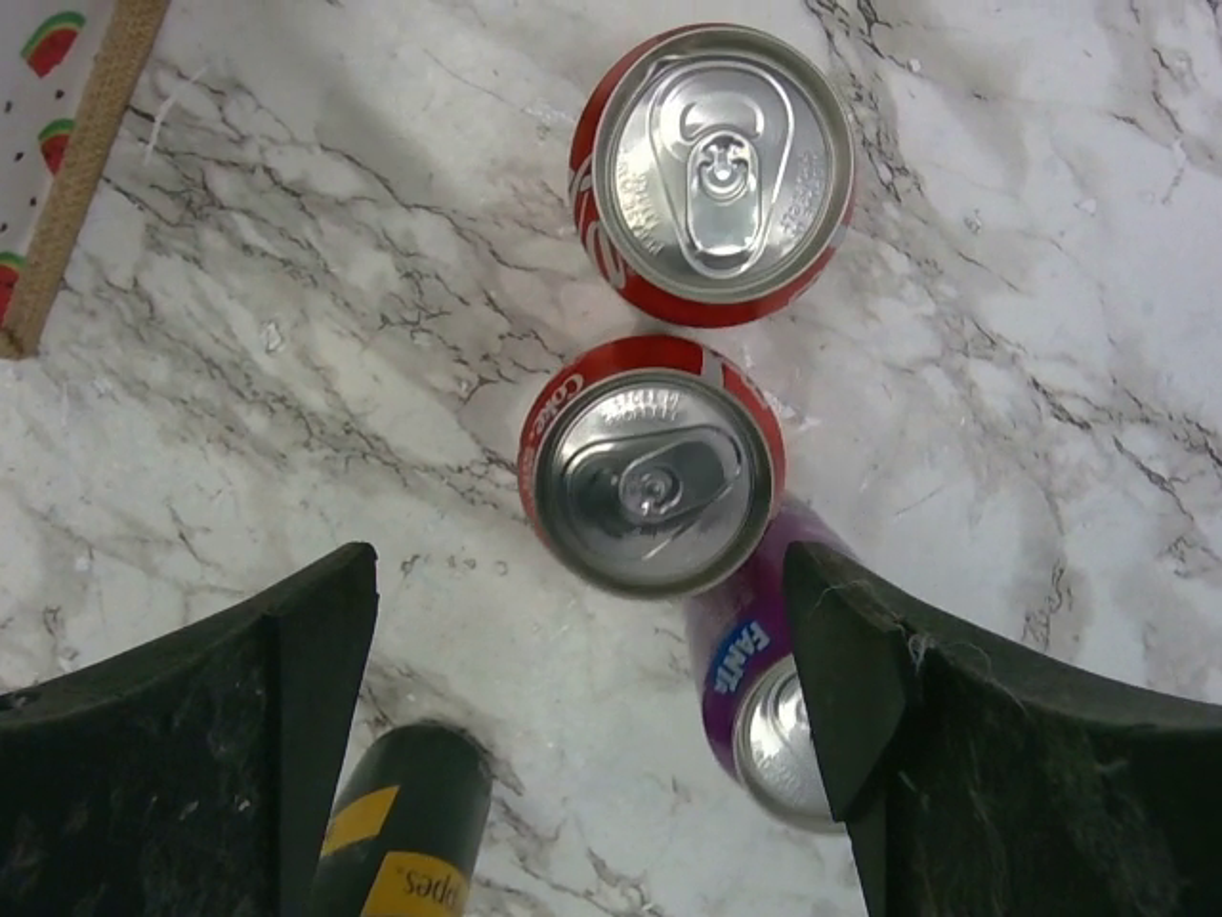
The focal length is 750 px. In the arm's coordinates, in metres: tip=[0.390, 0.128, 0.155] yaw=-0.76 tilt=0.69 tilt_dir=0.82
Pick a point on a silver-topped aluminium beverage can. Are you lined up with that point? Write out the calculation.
Silver-topped aluminium beverage can: pixel (753, 707)
Where the gripper would land if lowered vertically: (583, 524)
Gap right in the picture ≈ 0.041 m
Gap up in the picture ≈ -0.047 m
Picture right, in the arm's axes = (cos(yaw), sin(yaw)) = (cos(-0.76), sin(-0.76)) = (0.725, -0.689)
Picture up, in the arm's axes = (-sin(yaw), cos(yaw)) = (0.689, 0.725)
Move = gap right * picture right + gap up * picture up = 0.041 * (0.725, -0.689) + (-0.047) * (0.689, 0.725) = (-0.003, -0.062) m
Goal = tip + move = (0.390, 0.128) + (-0.003, -0.062) = (0.387, 0.066) m
Distance to move = sqrt((-0.003)^2 + (-0.062)^2) = 0.062 m
Lined up (within 0.02 m)? 0.062 >= 0.02, so no
